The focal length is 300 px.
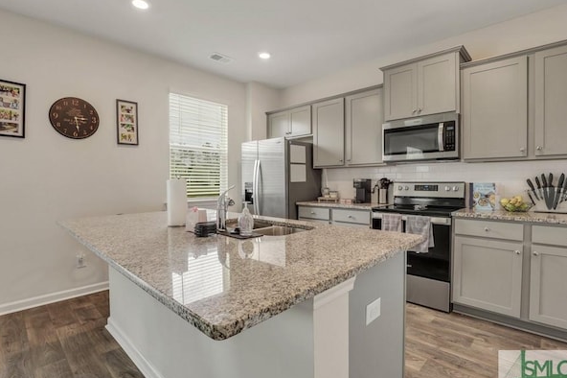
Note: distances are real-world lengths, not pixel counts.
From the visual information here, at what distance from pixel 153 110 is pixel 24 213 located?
5.46ft

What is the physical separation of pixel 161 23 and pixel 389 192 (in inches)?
120

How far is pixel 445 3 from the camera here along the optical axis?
2545 mm

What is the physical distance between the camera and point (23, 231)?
9.36ft

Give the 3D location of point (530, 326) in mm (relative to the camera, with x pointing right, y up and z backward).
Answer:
(1928, -1073, -2287)

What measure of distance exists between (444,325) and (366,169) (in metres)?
1.98

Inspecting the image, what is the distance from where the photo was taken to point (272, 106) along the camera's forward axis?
483cm

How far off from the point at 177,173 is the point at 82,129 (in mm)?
1119

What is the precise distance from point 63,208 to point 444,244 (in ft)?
12.1

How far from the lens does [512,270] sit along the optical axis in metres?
2.32

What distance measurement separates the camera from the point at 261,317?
673 mm

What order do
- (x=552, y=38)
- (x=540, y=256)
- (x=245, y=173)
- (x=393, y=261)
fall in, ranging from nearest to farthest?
(x=393, y=261) → (x=540, y=256) → (x=552, y=38) → (x=245, y=173)

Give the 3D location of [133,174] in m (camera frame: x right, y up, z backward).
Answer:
(-1.74, 0.17, -3.49)

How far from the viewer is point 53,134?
2.98 metres

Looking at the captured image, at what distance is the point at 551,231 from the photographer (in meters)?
2.14

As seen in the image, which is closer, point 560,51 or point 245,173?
point 560,51

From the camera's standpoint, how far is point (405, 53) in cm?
346

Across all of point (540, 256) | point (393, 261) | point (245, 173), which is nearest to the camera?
point (393, 261)

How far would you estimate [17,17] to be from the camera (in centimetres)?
279

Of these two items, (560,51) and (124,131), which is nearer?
(560,51)

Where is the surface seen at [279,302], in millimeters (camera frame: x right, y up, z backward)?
(-10, -272, -717)

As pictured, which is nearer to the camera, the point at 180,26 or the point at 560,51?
the point at 560,51

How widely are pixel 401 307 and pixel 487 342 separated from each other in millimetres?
1207
